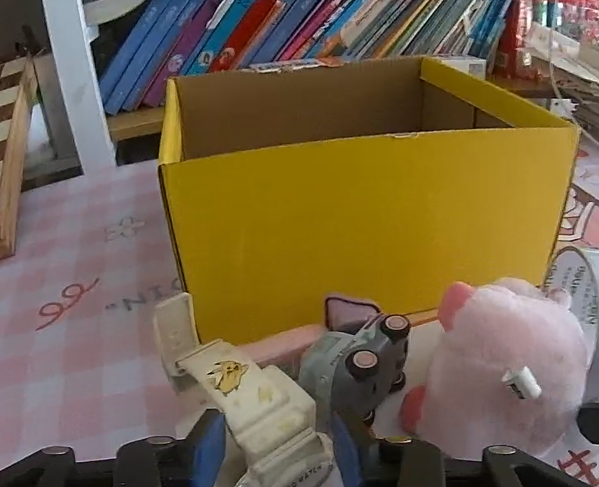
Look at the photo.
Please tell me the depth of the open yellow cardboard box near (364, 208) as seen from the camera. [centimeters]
23.6 cm

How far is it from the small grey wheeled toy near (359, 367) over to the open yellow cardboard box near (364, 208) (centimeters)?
8.0 cm

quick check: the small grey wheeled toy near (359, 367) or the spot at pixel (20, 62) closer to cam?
The small grey wheeled toy near (359, 367)

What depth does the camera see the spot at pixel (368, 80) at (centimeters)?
41.5 cm

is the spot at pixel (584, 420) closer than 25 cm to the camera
Yep

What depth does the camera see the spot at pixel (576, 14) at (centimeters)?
66.7 cm

